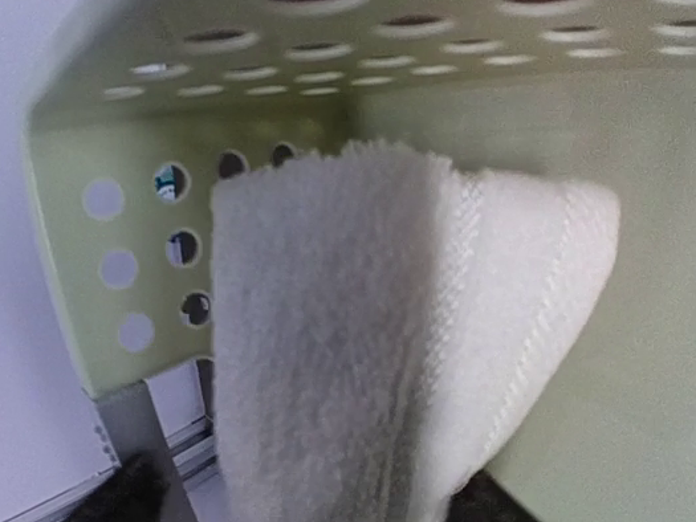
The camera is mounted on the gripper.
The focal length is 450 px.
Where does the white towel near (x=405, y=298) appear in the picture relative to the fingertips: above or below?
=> above
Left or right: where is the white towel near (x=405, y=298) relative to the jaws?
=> right
